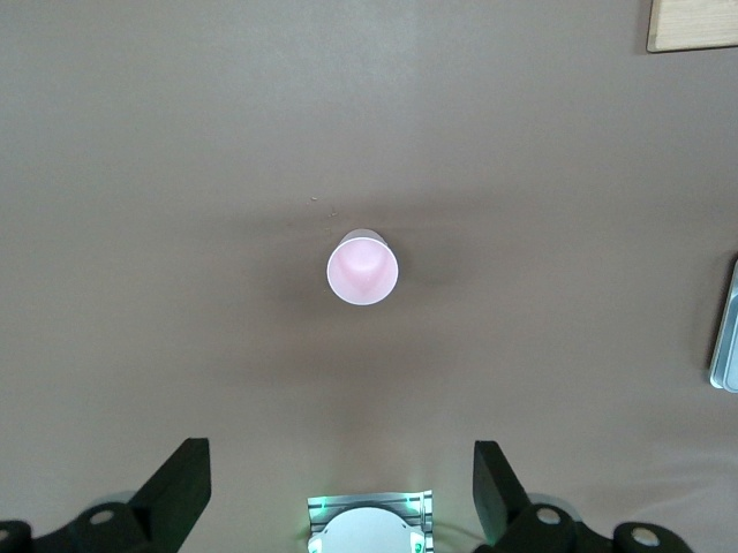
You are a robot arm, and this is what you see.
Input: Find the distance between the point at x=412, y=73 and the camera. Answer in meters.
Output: around 0.482 meters
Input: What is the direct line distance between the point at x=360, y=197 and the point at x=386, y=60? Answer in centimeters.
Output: around 15.1 centimeters
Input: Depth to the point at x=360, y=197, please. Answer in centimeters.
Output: around 53.1 centimeters
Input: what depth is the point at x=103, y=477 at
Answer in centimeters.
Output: around 67.1 centimeters
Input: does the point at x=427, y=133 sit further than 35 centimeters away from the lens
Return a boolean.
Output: true
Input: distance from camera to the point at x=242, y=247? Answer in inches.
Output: around 21.6 inches
